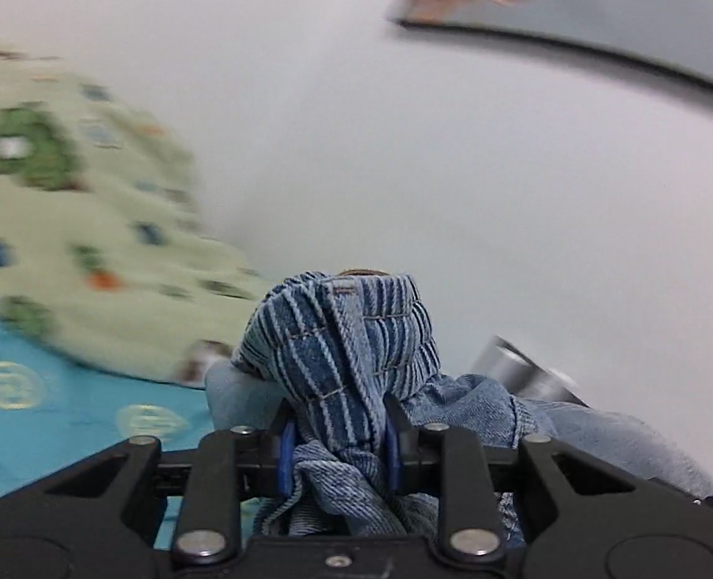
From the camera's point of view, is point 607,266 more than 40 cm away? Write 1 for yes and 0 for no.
1

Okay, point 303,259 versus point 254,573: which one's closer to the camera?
point 254,573

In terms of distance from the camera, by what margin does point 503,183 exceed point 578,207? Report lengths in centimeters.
10.1 cm

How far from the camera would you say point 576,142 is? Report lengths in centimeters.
61.0 cm

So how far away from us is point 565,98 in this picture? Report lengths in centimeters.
63.1 cm

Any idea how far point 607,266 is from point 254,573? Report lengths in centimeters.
60.8 cm

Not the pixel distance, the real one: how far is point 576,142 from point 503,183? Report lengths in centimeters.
13.9 cm

